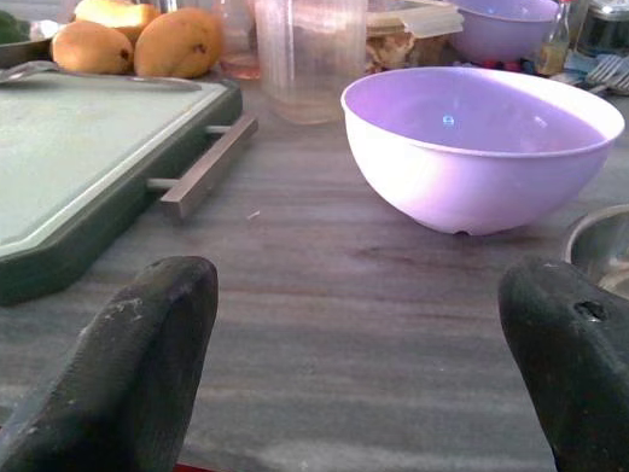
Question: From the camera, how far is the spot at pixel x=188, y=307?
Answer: I'd say 8.3 centimetres.

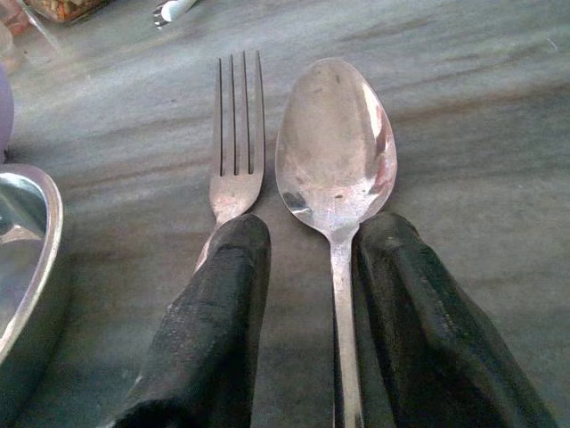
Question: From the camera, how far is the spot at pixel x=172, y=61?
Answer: I'd say 21.2 centimetres.

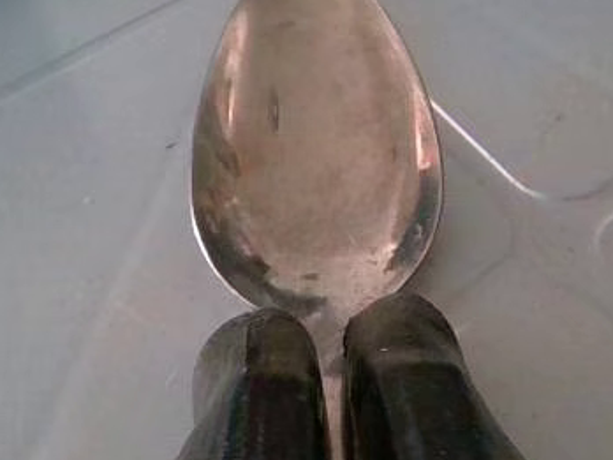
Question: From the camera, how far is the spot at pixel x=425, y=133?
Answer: I'd say 12.1 centimetres.

